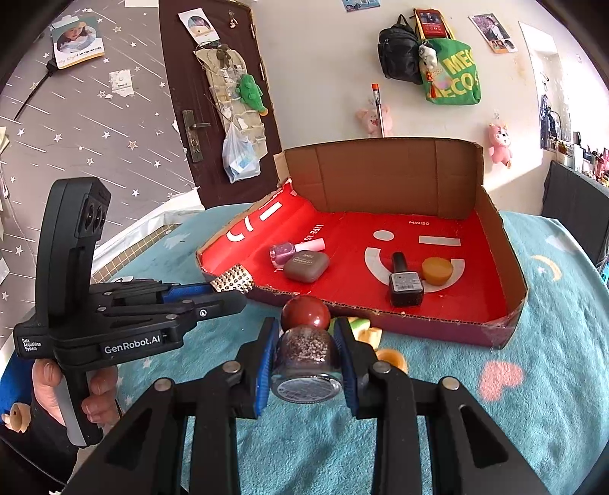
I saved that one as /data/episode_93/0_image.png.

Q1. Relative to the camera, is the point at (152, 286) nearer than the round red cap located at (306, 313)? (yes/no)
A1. no

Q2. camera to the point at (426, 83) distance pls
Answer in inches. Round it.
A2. 31 inches

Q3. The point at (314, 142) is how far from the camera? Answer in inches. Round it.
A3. 55 inches

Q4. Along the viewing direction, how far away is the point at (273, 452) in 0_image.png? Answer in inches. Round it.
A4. 5 inches

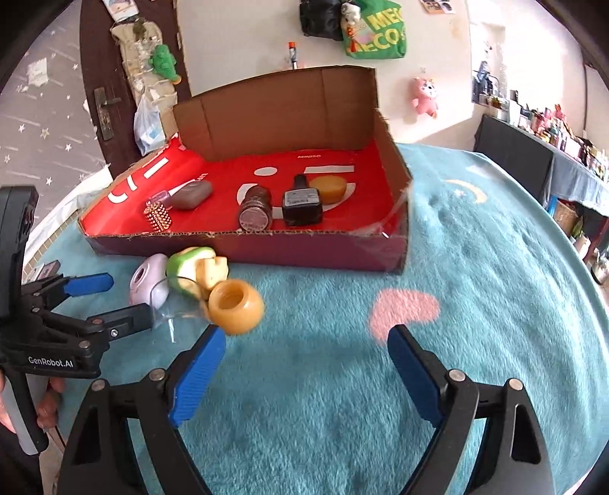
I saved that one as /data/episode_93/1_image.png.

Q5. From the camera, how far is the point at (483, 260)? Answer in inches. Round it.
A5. 6 inches

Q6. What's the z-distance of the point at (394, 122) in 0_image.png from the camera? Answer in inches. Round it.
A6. 43 inches

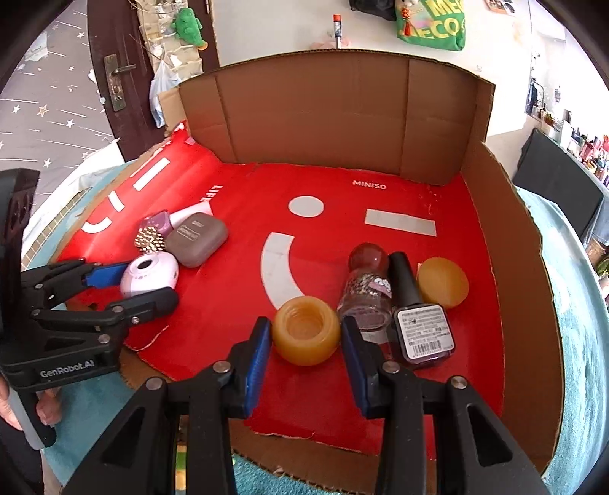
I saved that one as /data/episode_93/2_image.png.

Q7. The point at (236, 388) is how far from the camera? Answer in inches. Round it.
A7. 3 inches

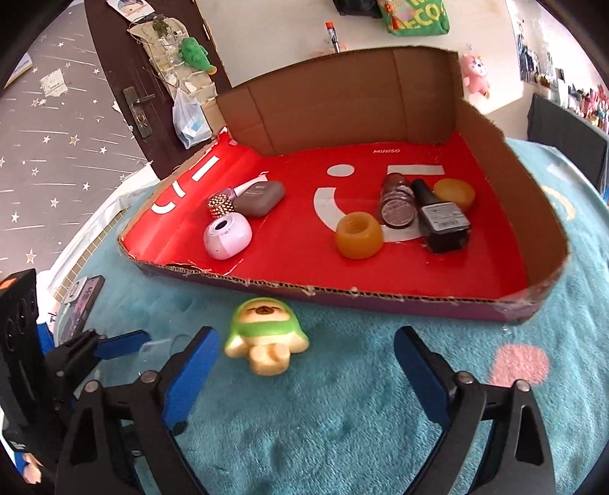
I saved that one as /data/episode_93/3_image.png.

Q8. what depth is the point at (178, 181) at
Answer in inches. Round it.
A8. 11 inches

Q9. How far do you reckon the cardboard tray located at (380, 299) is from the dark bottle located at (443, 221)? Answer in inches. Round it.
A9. 3 inches

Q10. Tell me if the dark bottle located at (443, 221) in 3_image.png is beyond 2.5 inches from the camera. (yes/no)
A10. yes

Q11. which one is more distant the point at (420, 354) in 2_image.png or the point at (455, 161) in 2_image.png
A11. the point at (455, 161) in 2_image.png

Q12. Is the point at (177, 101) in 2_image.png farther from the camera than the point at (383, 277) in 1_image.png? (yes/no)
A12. yes

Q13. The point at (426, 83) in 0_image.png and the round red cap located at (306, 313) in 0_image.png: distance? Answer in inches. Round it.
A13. 51 inches

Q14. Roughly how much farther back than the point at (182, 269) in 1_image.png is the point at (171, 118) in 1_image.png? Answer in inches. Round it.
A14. 7 inches

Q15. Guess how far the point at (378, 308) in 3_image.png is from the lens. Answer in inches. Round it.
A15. 5 inches

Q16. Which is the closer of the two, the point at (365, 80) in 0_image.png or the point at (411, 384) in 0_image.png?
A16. the point at (411, 384) in 0_image.png

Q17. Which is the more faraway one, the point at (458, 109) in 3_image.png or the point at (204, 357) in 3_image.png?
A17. the point at (458, 109) in 3_image.png

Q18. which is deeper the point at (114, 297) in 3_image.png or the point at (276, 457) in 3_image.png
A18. the point at (114, 297) in 3_image.png

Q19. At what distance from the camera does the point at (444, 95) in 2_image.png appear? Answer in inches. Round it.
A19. 6 inches

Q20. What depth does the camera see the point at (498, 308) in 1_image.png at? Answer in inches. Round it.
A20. 5 inches

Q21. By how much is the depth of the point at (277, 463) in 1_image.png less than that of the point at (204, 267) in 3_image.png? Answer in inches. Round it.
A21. 5 inches

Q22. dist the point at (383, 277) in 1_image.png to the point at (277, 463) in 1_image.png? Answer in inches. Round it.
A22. 5 inches

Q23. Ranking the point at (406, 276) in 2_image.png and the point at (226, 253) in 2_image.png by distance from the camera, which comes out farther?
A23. the point at (226, 253) in 2_image.png

